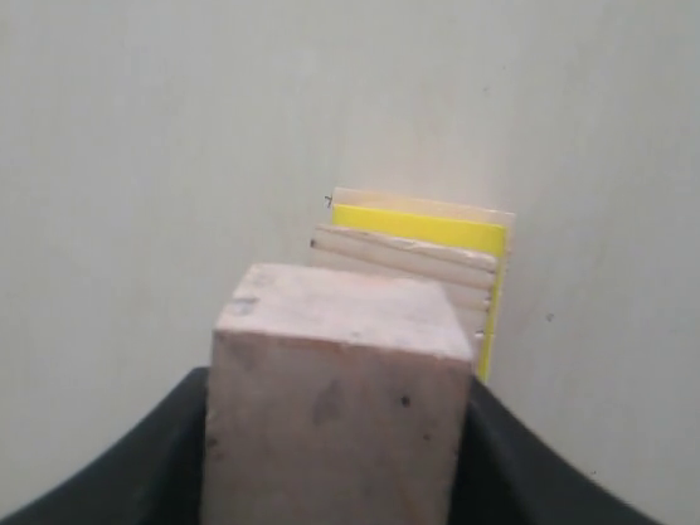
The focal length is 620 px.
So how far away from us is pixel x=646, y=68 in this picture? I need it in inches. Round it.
The camera is 13in from pixel x=646, y=68.
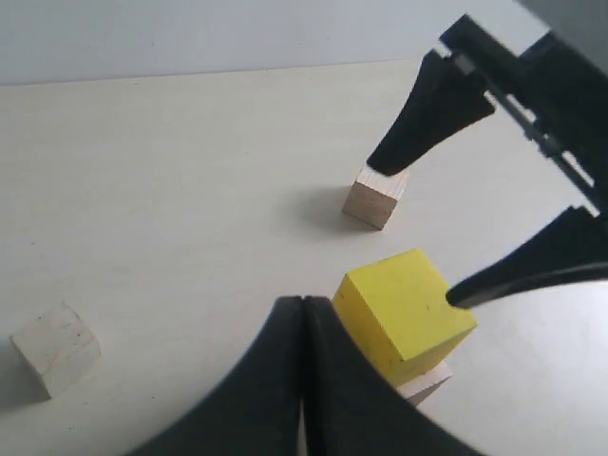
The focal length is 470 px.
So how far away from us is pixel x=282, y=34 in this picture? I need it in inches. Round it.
The camera is 25in from pixel x=282, y=34.
